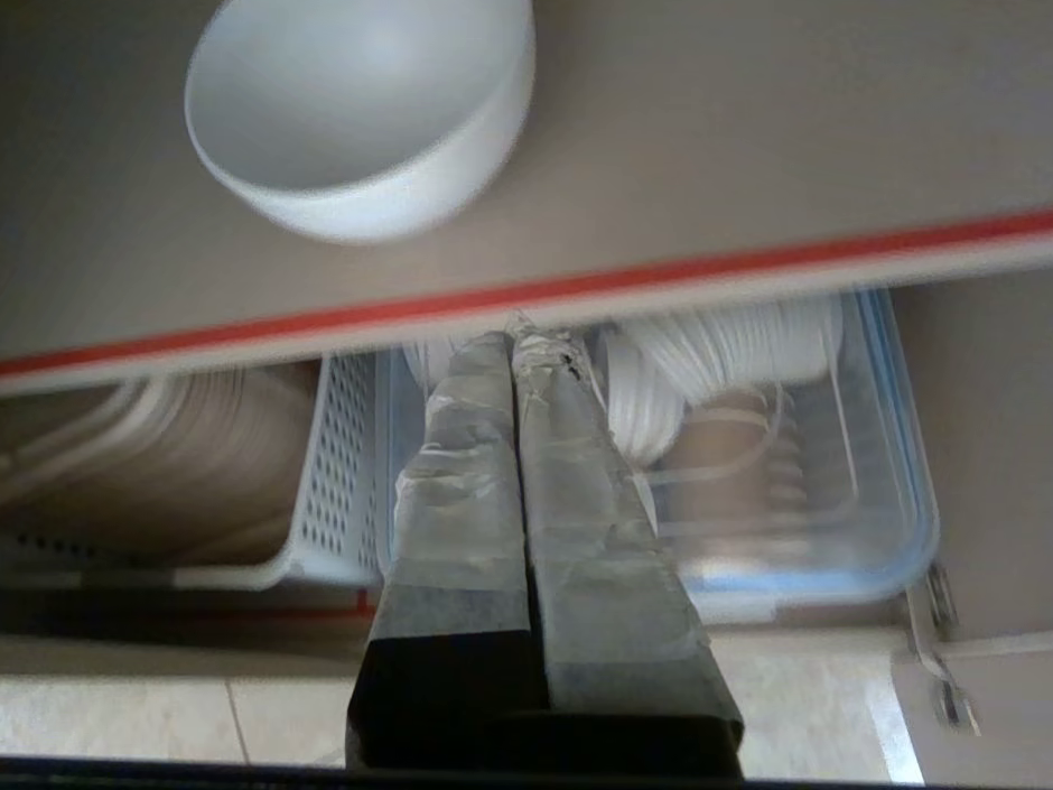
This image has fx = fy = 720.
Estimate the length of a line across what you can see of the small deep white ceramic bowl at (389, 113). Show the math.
Real span ≈ 11.7 cm
Edges: (185, 113), (528, 113)
Span in pixels = 528 − 185 = 343 px
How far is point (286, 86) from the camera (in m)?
0.272
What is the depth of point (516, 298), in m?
0.250
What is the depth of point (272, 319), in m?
0.274
